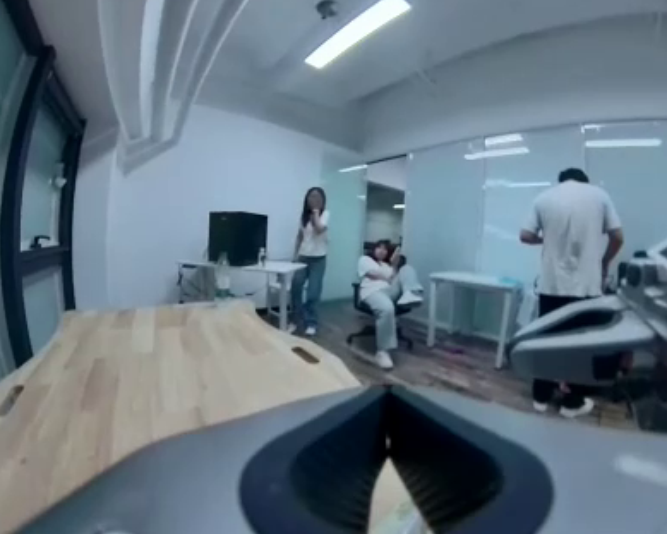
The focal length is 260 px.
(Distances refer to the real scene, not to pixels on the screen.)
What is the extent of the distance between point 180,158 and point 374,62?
9.039 feet

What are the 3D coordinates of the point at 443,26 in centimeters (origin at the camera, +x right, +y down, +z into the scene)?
(110.9, -273.6, 208.7)

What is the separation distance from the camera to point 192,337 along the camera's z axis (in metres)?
0.76

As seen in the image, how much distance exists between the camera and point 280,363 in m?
0.63

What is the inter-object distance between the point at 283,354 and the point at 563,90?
3488 mm

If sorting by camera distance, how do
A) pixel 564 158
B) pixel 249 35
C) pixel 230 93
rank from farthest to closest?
1. pixel 230 93
2. pixel 249 35
3. pixel 564 158

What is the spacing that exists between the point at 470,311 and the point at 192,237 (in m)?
3.40

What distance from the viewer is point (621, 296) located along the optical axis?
13.0 centimetres

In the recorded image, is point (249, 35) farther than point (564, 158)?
Yes

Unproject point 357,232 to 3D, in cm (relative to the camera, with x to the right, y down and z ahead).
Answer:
(39.5, -57.9, 430.8)

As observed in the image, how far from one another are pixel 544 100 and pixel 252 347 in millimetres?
3460

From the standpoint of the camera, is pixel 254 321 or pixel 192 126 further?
pixel 192 126

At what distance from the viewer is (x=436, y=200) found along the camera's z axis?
10.676ft

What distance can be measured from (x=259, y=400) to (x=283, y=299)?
216.5cm

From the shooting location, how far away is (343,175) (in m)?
4.05

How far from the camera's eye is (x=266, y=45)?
2.62 meters

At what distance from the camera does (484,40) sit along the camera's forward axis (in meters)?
2.11

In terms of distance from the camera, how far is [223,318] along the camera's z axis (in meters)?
0.96

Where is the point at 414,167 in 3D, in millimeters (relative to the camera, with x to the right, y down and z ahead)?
(1162, -1490, 3549)

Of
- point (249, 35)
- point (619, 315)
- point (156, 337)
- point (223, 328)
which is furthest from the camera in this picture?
point (249, 35)

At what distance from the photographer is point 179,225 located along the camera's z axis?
109.65 inches

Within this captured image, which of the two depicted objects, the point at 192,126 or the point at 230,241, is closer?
the point at 230,241

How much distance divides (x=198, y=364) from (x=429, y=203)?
11.172 ft
